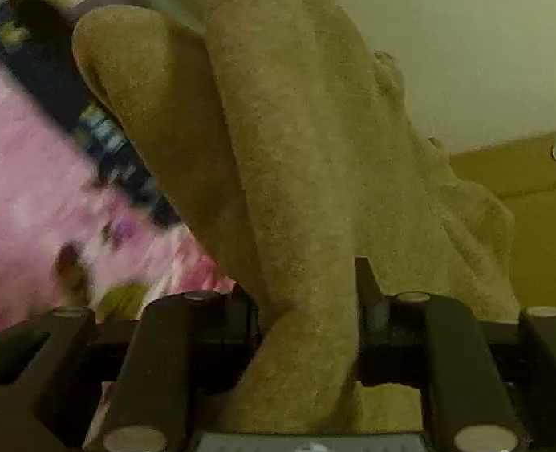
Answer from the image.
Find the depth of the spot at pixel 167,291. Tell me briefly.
The camera is separated from the spot at pixel 167,291 by 0.649 m.
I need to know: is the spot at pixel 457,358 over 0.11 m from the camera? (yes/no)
No
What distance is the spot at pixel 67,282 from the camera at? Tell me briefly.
In camera coordinates, the spot at pixel 67,282 has a depth of 0.528 m.
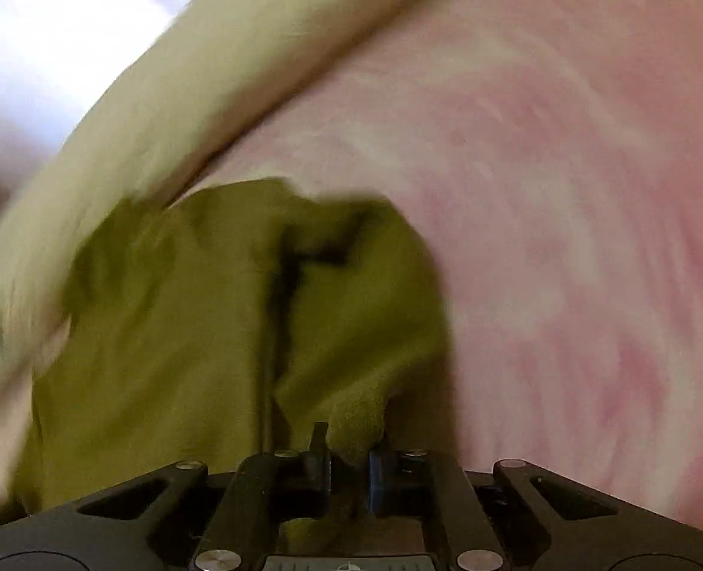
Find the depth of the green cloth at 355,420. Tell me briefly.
The camera is separated from the green cloth at 355,420 by 0.130 m.
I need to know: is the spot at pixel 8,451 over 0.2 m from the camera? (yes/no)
Yes
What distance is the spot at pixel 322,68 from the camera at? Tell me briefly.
In camera coordinates, the spot at pixel 322,68 has a depth of 0.365 m.
